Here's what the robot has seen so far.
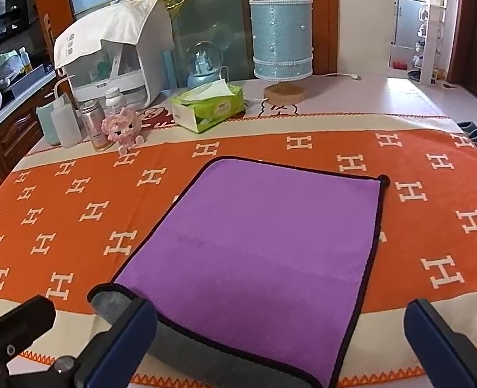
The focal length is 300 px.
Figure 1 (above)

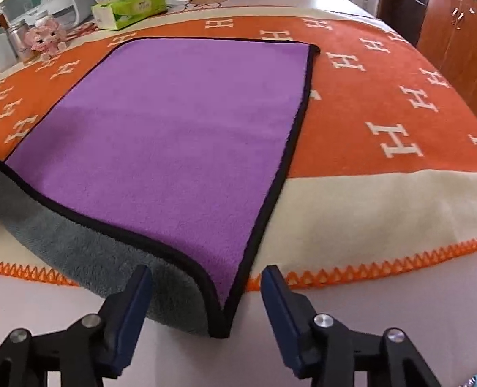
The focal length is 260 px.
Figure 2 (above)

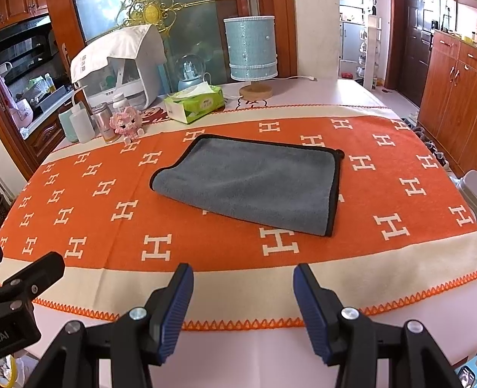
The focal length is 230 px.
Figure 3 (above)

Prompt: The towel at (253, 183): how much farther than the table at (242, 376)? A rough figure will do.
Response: ~17 cm

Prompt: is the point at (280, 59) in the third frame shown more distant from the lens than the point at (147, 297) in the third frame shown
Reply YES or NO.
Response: YES

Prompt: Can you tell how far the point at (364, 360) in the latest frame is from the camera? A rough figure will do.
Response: ~5 cm

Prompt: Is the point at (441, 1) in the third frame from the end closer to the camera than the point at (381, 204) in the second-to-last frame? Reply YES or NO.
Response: NO

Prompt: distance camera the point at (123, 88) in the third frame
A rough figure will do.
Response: ~64 cm

